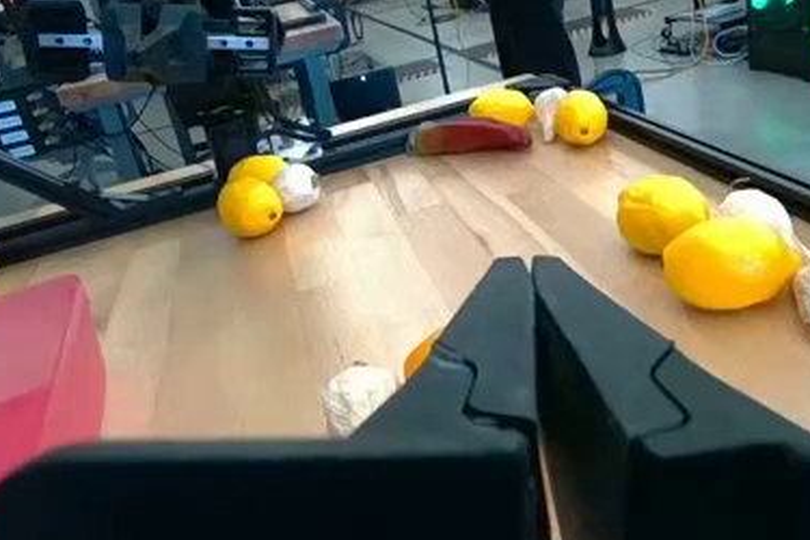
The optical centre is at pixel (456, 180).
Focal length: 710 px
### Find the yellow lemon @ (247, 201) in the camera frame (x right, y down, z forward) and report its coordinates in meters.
(-0.180, 0.020, 0.615)

